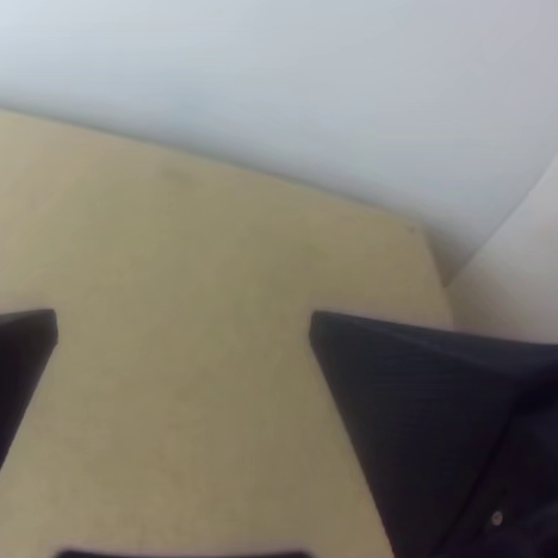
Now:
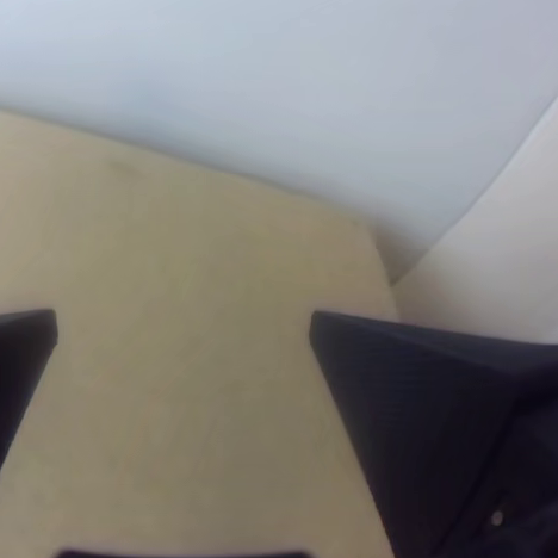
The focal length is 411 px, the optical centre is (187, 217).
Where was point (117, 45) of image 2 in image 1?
[163, 50]
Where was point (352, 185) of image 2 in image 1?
[400, 189]
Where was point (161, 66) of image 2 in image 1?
[208, 70]
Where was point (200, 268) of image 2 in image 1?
[258, 278]
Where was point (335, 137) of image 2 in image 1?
[384, 141]
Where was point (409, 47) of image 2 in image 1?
[455, 47]
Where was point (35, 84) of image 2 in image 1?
[78, 90]
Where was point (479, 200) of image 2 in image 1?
[524, 202]
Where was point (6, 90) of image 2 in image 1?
[49, 97]
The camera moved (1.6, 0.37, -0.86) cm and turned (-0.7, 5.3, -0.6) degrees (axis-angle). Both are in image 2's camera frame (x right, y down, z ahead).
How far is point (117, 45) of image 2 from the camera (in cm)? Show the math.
In image 1: (163, 50)
Lens distortion: too large to triangulate
Estimated depth ≈ 46.4 cm
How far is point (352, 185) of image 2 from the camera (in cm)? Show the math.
In image 1: (400, 189)
Lens distortion: too large to triangulate
Estimated depth ≈ 60.8 cm
